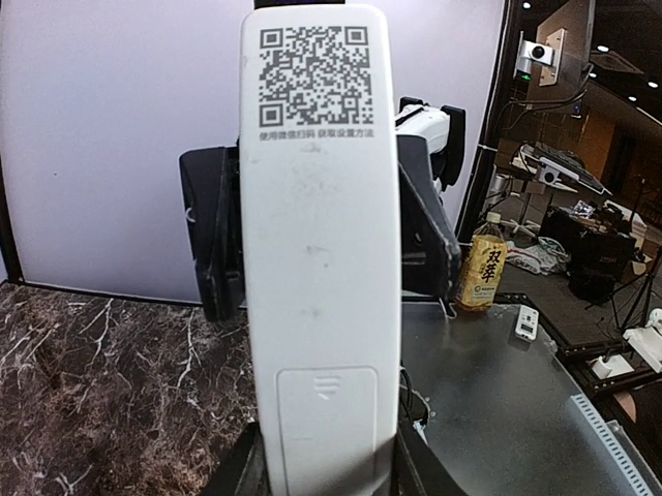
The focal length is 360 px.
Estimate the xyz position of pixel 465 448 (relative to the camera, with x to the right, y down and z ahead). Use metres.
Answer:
(0.203, 0.282, 0.419)

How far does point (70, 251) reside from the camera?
25.52 inches

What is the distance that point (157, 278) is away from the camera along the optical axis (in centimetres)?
69.7

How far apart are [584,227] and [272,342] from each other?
362.7cm

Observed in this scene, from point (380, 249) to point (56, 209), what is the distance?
0.79m

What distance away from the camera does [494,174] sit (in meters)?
0.64

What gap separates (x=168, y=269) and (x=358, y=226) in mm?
700

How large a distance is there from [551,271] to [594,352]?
264.2 centimetres

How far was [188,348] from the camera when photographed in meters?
0.54

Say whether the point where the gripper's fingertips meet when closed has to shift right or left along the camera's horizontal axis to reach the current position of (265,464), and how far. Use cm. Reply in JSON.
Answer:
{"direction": "left", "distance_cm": 1.8}

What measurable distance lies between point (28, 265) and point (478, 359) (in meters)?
1.01

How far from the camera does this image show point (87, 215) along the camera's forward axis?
24.44 inches

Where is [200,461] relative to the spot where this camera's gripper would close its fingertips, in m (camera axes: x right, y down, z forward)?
(-0.152, 0.206, 0.272)

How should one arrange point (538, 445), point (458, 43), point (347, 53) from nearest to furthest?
point (347, 53), point (538, 445), point (458, 43)

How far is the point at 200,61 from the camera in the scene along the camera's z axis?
20.79 inches

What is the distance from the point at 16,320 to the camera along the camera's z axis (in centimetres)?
48.4

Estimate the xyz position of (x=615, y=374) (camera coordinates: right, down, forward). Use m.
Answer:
(0.630, 0.269, 0.546)

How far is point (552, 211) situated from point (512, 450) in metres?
3.36

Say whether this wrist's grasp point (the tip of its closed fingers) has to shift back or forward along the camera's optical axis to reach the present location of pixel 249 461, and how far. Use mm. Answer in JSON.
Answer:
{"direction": "back", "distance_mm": 18}

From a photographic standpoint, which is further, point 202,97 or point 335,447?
point 202,97

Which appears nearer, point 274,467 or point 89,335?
point 274,467

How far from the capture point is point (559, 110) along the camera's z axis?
464mm

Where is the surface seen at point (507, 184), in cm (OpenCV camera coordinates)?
(38.3, -13.4, 66.0)

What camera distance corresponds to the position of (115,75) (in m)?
0.52

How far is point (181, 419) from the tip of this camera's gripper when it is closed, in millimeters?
414

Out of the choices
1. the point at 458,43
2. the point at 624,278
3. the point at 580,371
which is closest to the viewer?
the point at 458,43

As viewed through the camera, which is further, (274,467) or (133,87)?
(133,87)
